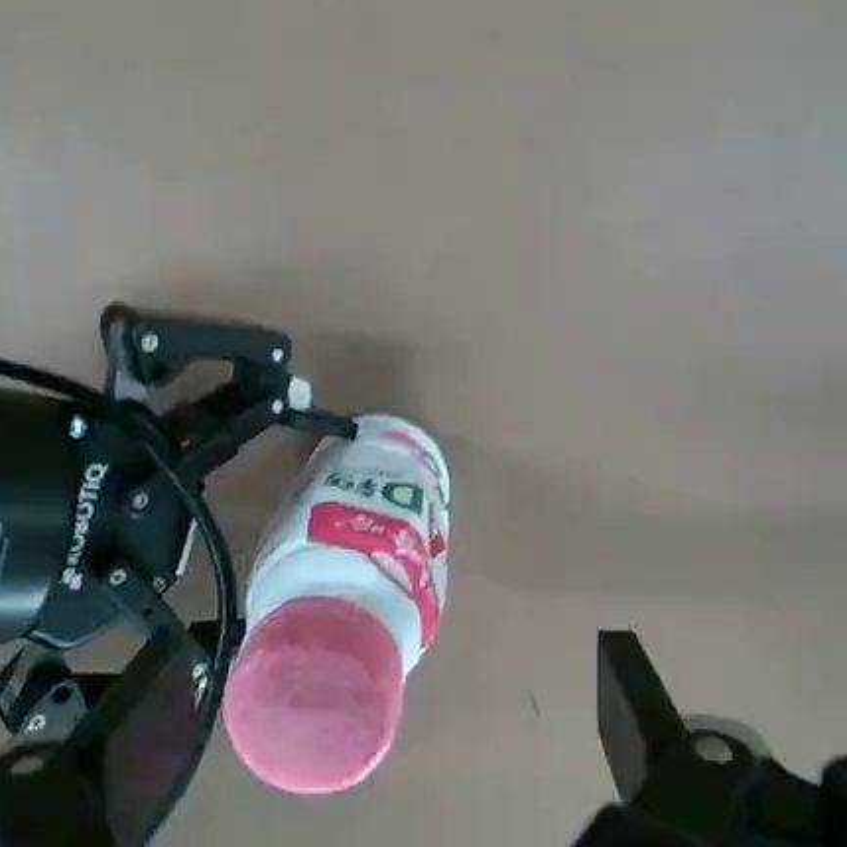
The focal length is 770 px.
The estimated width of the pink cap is 4.1 cm.
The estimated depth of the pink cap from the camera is 17.3 cm.
